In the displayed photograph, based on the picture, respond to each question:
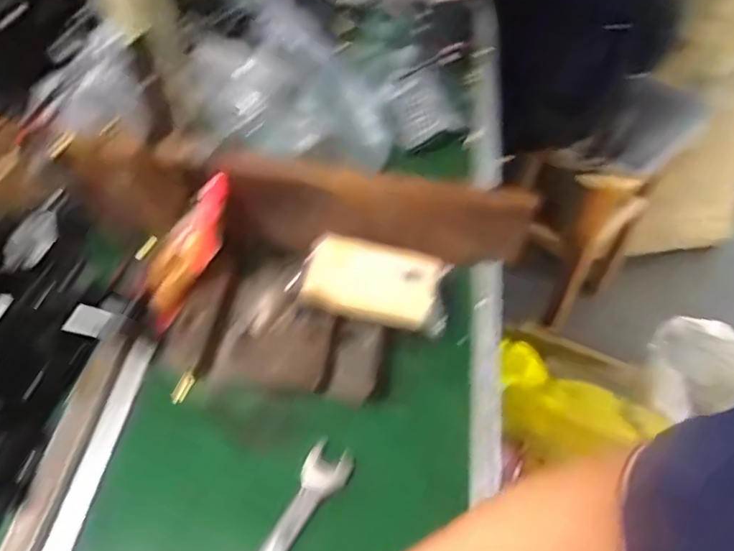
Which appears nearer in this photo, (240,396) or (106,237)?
(240,396)

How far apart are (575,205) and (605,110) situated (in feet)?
1.89

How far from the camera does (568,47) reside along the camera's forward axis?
85.0cm

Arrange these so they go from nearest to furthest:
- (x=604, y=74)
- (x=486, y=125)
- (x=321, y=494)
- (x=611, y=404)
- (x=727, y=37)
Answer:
(x=321, y=494) < (x=486, y=125) < (x=611, y=404) < (x=604, y=74) < (x=727, y=37)

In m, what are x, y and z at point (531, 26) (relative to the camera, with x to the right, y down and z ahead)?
(0.243, -0.367, 0.842)

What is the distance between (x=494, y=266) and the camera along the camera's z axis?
0.47 meters

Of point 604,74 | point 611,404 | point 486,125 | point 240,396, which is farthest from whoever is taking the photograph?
point 604,74

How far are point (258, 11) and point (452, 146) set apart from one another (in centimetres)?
22.0

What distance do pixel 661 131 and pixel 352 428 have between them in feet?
2.47

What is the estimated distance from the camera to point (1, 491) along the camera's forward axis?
36.0cm

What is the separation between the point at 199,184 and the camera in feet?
1.48

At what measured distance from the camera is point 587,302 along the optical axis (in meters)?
1.44

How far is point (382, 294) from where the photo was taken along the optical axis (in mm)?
433

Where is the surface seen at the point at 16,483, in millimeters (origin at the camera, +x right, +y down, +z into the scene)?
(-223, 132, 366)

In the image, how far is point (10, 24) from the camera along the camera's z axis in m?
0.48

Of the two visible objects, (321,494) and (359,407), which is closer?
(321,494)

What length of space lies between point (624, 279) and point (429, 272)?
1.14 meters

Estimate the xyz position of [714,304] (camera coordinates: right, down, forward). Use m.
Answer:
(0.873, 0.074, 1.416)

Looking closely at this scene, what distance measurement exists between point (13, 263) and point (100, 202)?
3.11 inches

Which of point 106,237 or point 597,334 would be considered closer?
point 106,237

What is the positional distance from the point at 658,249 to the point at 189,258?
4.113 ft

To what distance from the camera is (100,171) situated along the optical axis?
44.2cm

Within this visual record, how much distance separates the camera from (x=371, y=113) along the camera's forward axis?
0.56m
